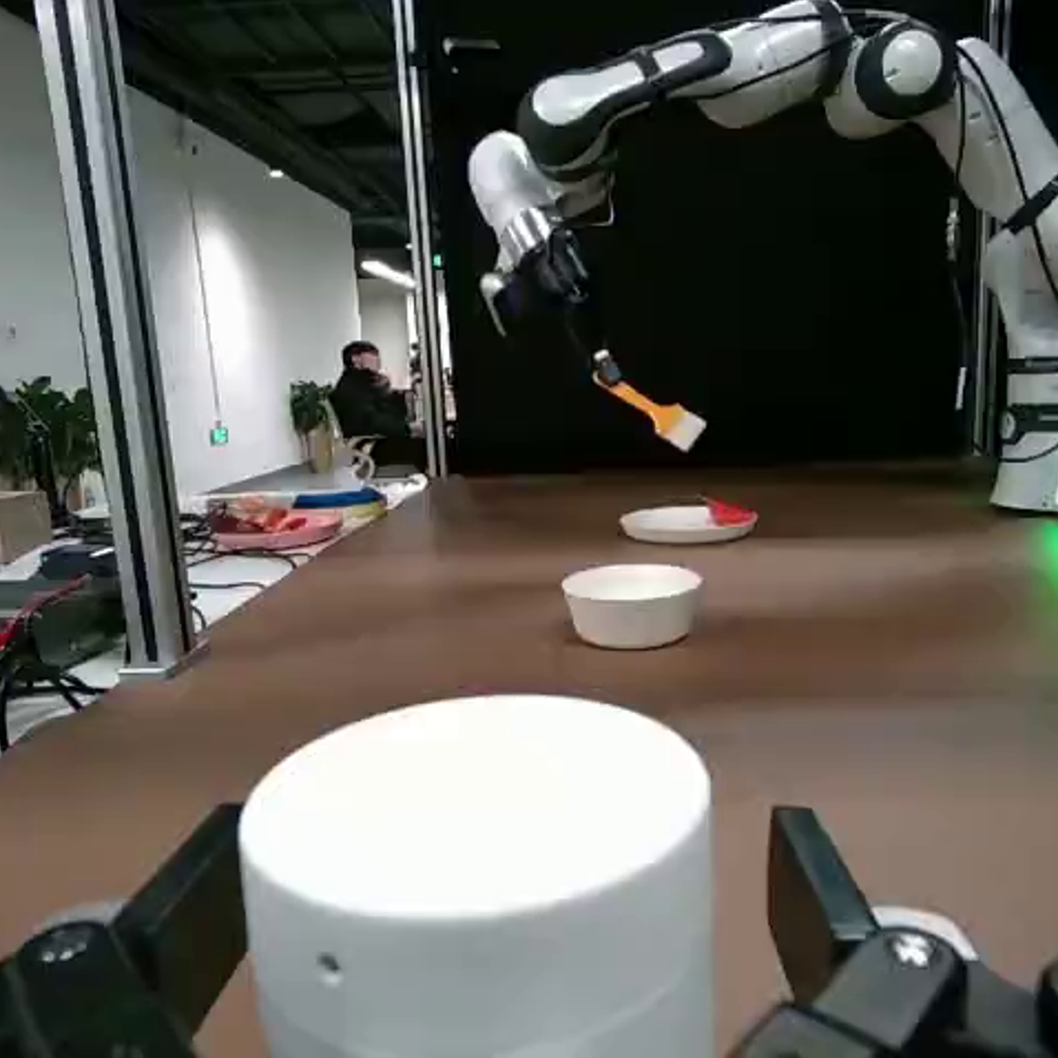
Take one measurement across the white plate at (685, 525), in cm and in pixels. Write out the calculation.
Physical size: about 17.7 cm
Edge pixels: (620, 524), (755, 524)
Size in the image = 755 - 620 = 135 px
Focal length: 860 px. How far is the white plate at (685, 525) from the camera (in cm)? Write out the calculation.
Distance = focal length * physical size / size in the image = 860 * 17.7 / 135 = 112.8 cm
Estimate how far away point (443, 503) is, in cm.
152.3
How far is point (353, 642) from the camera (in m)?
0.759
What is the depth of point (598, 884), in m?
0.102
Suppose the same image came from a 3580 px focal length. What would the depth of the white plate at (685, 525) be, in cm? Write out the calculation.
Distance = focal length * physical size / size in the image = 3580 * 17.7 / 135 = 469.4 cm
